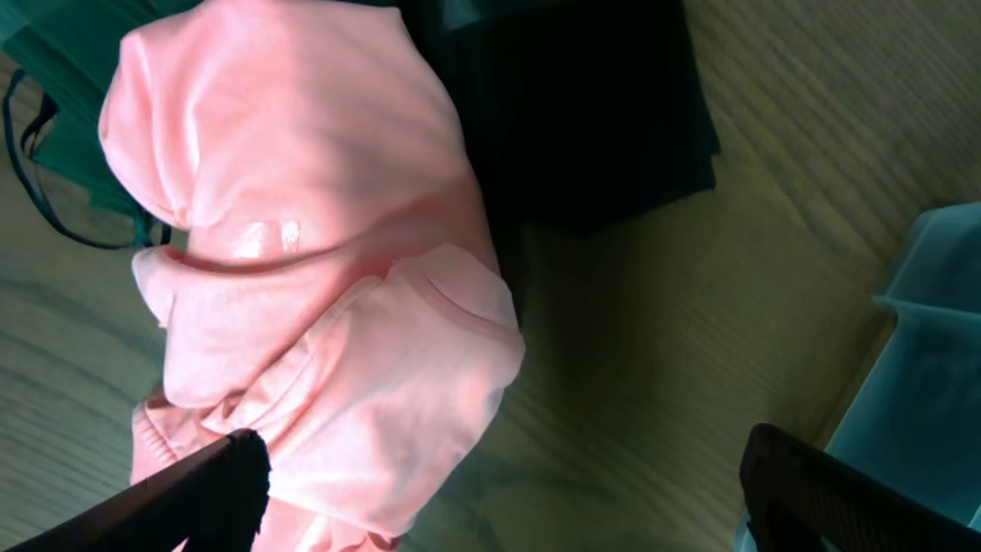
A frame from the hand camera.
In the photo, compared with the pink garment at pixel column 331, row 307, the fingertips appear lower.
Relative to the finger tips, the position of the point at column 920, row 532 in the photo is lower.
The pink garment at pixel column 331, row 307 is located 9.2 cm from the end effector's fingertips.
